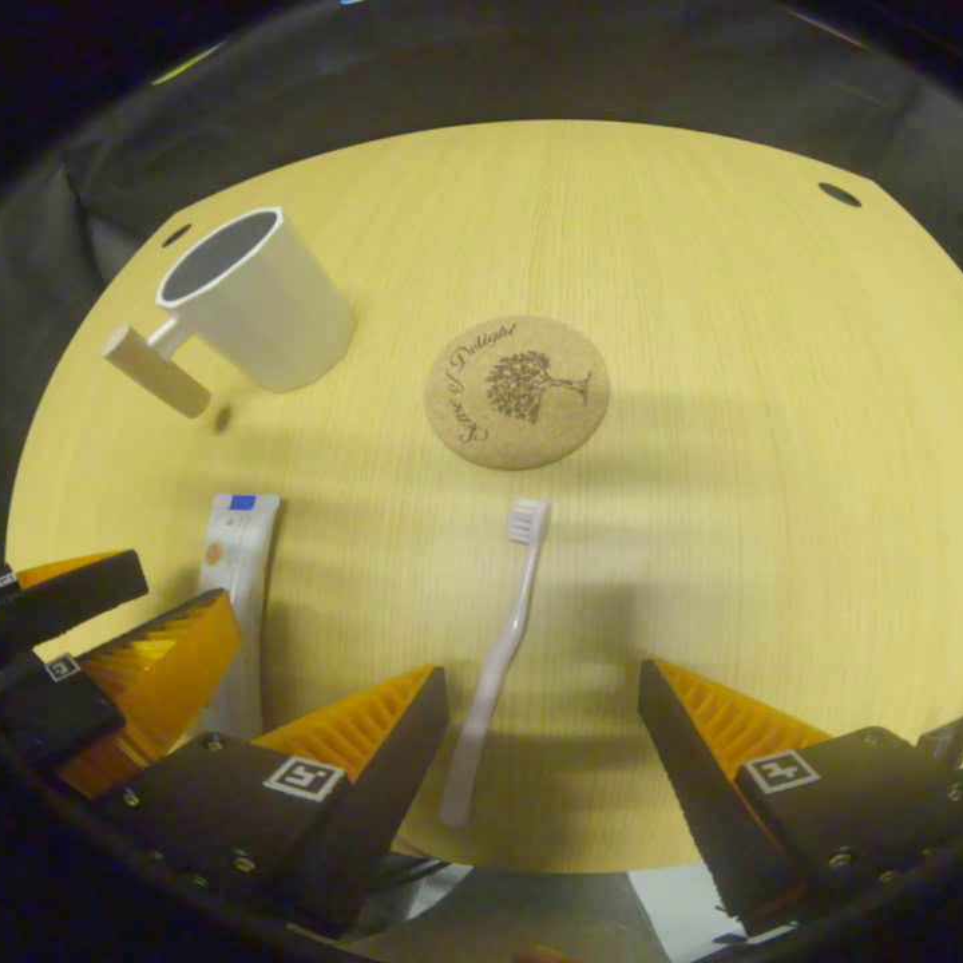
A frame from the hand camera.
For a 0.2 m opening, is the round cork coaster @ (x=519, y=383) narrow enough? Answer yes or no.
Yes
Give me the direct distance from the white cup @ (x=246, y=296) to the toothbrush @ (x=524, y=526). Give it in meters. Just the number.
0.176
